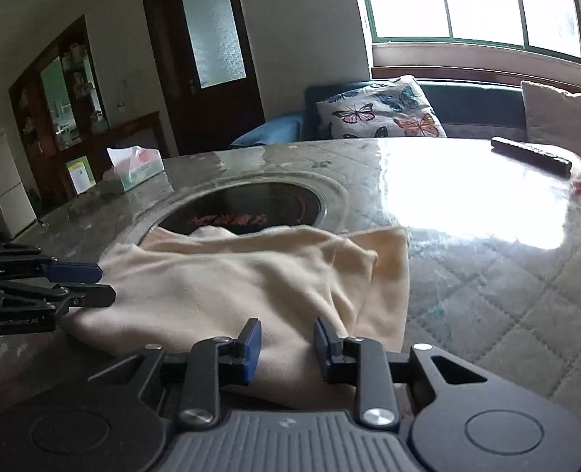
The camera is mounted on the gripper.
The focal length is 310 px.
the surface at 439,48–the surface at 478,323 distance (centimeters) ... 252.8
nearer of the surface at 439,48 and the surface at 310,222 ... surface at 310,222
the surface at 55,106 / the surface at 90,272 distance (centimeters) ... 469.9
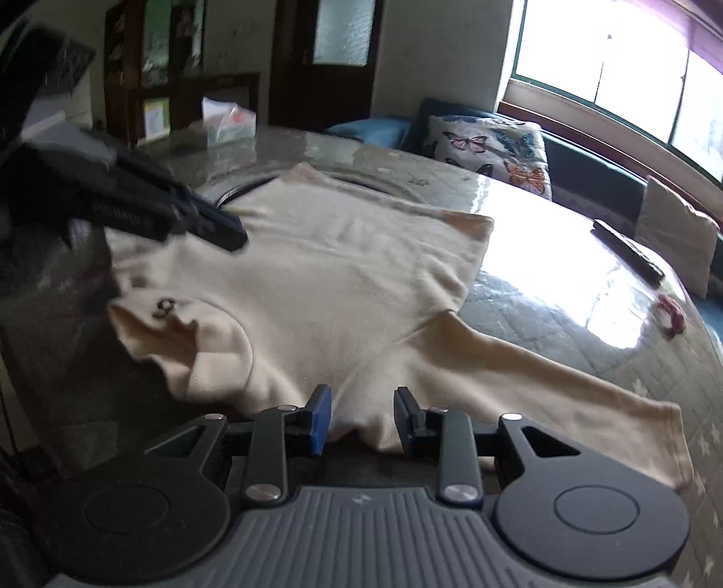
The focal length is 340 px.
the surface at 110,436–the surface at 209,326 distance (centimeters) ... 9.3
nearer of the surface at 538,223 and the surface at 96,380 ... surface at 96,380
the surface at 186,179 / the surface at 96,380 distance (centimeters) ... 36.4
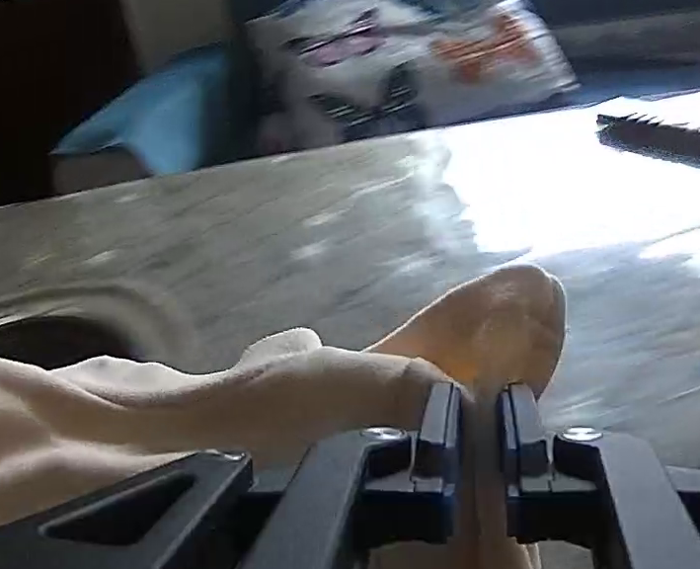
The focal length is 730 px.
the surface at 406,127–the surface at 668,18 distance (centimeters) ... 75.6
nearer of the surface at 349,471 and the surface at 406,127 ... surface at 349,471
the surface at 349,471 / the surface at 683,339 distance (centimeters) ... 25.9
